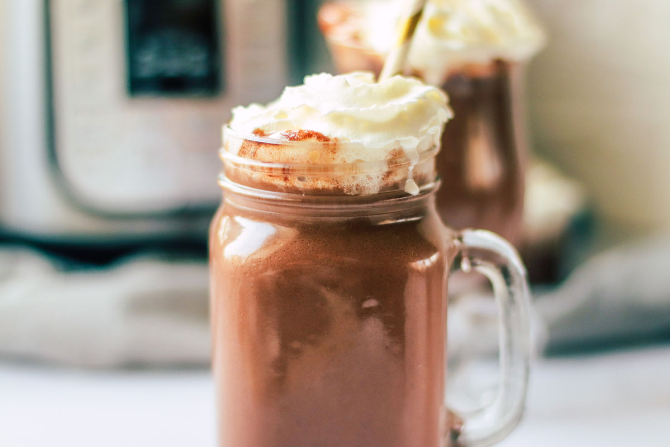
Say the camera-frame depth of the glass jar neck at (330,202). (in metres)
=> 0.340 metres.
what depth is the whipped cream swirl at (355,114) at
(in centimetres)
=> 34.0 centimetres.
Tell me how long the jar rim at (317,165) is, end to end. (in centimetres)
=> 6.8 centimetres.
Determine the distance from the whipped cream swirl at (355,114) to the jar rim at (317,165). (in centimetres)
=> 2.0 centimetres.
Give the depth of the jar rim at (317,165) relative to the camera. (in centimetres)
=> 33.8 centimetres.
